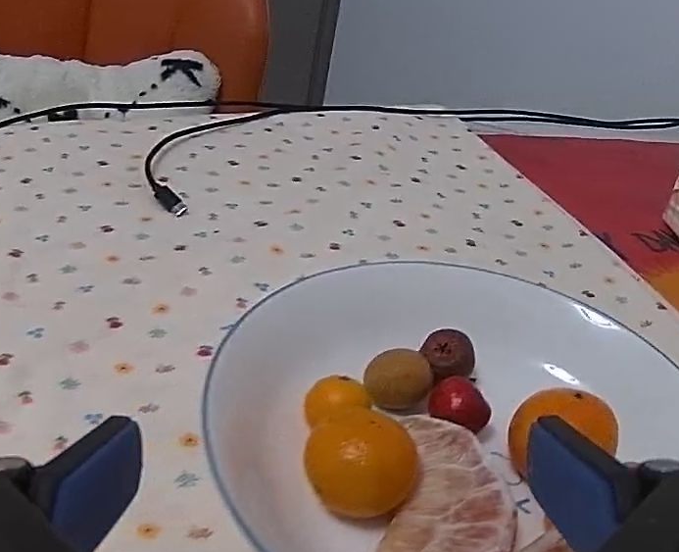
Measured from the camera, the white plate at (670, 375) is 29.4 cm away.
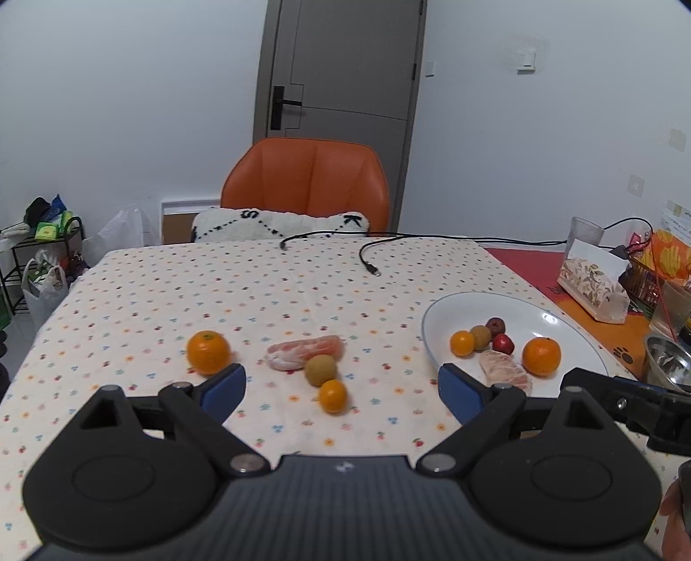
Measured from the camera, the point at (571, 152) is 80.1 cm away.
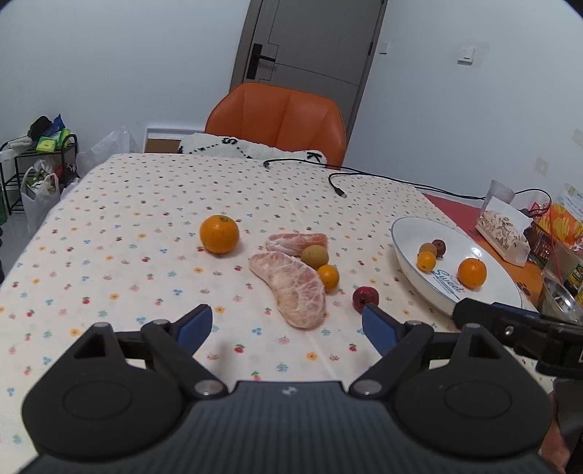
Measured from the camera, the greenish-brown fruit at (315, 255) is 26.2 cm away.
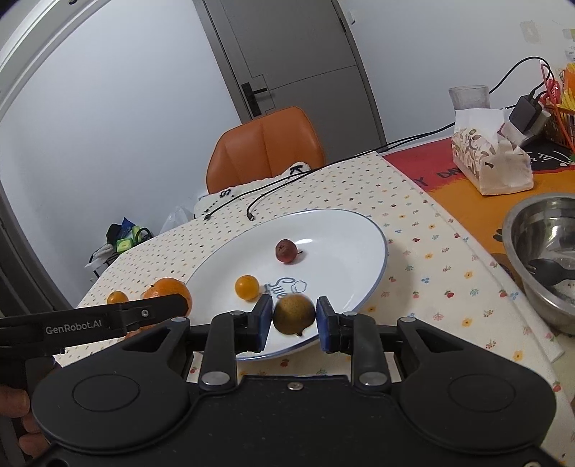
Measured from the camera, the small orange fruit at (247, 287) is 25.5 cm away.
